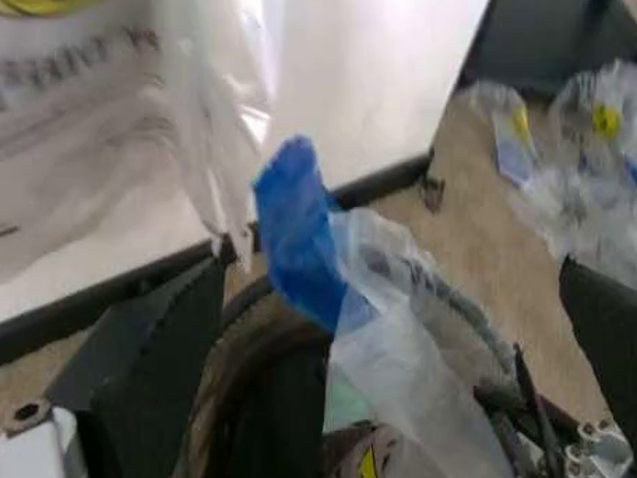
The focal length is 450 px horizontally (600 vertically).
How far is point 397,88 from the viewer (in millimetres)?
637

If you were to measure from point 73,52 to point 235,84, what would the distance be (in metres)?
0.12

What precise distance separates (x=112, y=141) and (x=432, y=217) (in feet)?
1.81

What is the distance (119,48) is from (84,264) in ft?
0.76

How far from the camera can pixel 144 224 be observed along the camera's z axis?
1.735 ft

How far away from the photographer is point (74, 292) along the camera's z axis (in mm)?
531

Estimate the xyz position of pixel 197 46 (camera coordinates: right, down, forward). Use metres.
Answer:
(-0.077, -0.092, 0.305)

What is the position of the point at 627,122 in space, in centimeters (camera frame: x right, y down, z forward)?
(59.1, -16.7, 82.9)

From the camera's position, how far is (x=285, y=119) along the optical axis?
1.806ft

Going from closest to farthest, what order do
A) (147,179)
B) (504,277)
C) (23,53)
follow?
(23,53), (147,179), (504,277)

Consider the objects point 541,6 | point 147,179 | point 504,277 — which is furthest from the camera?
point 541,6

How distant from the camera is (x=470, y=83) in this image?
0.93 metres

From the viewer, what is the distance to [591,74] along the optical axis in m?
0.96

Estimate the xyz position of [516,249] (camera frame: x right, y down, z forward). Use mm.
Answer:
(360, 14, 797)

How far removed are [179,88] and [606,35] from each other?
1178 mm

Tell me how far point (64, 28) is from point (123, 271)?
28.1cm

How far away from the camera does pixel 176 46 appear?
1.035ft

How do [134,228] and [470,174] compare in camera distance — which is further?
[470,174]

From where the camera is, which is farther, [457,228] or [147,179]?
[457,228]

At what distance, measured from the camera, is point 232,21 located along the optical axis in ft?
0.96

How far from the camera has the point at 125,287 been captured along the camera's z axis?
0.56 meters

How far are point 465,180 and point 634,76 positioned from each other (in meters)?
0.43
